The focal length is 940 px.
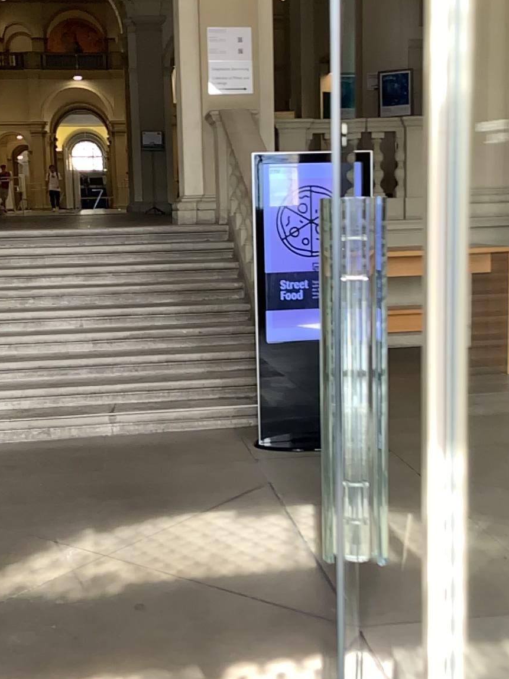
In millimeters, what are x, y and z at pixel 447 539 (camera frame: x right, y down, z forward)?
(338, 351, 1664)

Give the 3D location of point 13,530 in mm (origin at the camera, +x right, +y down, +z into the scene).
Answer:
(-1132, 897, 4410)

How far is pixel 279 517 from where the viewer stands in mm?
4585

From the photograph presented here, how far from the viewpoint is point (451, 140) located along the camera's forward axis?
1.61 m

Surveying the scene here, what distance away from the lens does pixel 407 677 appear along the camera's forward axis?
10.1 ft

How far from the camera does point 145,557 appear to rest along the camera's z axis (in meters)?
4.10

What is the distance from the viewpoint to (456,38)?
5.27 feet

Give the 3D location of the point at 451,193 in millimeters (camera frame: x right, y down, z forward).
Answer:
(336, -248, 1606)

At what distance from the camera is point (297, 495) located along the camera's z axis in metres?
4.95

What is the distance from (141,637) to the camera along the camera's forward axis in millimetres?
3362

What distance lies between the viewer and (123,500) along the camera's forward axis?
485 cm

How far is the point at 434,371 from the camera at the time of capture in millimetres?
1643
